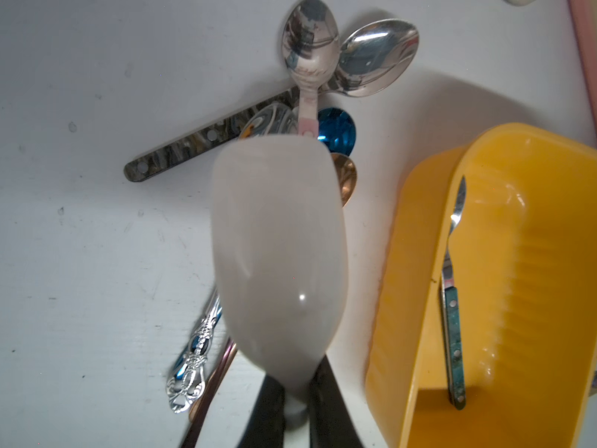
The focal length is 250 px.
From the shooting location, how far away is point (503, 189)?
0.235m

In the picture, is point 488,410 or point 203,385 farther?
point 488,410

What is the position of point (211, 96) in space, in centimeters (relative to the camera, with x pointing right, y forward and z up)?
(-5.9, 16.8, 8.1)

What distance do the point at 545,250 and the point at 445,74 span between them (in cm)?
17.1

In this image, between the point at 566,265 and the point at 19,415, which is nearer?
the point at 19,415

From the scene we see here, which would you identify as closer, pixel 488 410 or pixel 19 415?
pixel 19 415

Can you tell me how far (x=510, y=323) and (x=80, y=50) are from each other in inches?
15.46

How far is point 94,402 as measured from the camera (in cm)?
16.9

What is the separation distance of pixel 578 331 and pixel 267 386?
26.4 centimetres

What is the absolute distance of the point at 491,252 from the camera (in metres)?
0.240

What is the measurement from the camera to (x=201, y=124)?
0.551ft

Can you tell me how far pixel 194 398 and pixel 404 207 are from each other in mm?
205

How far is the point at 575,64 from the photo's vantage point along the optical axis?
246mm

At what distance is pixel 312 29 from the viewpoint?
6.24 inches

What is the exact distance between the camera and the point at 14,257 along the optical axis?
149mm

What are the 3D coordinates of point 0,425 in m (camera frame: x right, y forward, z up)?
(-0.186, 0.156, -0.118)

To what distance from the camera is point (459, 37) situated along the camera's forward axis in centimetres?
21.1

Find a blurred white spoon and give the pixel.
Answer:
(279,248)
